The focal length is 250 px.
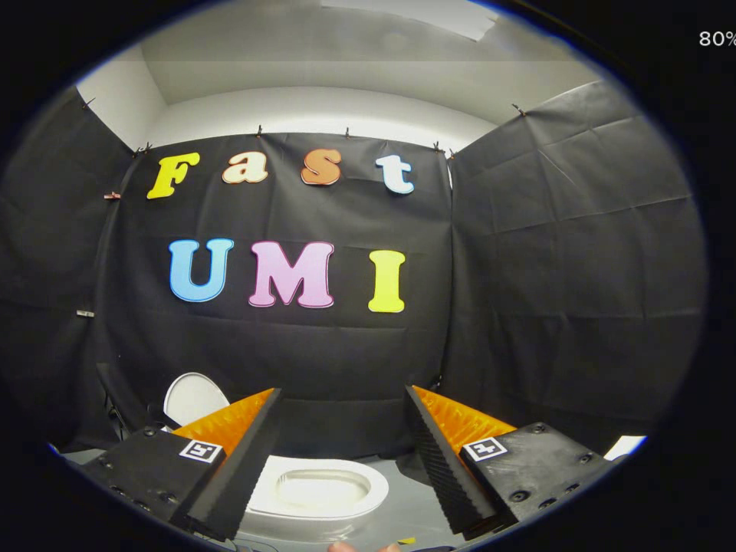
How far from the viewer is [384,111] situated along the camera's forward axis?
151.6 centimetres

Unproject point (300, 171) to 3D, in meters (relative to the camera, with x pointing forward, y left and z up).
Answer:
(1.107, 0.327, 0.607)

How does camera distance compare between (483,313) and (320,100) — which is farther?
(320,100)

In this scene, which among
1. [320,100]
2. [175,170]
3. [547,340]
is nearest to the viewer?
[547,340]

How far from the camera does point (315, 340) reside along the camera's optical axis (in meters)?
1.04

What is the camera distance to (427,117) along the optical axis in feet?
5.35

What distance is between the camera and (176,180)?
0.91 m

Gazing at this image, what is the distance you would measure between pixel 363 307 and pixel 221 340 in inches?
27.02

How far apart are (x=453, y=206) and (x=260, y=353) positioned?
1317 mm

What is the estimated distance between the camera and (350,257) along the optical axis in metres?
1.12

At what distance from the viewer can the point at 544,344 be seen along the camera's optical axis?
754mm

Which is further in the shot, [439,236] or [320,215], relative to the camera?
[439,236]

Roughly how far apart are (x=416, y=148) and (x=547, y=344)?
1381 millimetres

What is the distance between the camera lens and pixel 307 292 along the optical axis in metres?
1.05

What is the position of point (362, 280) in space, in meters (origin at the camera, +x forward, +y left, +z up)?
(1.118, 0.026, -0.026)

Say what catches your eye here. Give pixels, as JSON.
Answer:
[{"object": "white toilet", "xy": [317, 491]}]

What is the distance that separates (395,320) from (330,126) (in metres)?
1.32

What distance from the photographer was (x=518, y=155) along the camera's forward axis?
89.7 centimetres
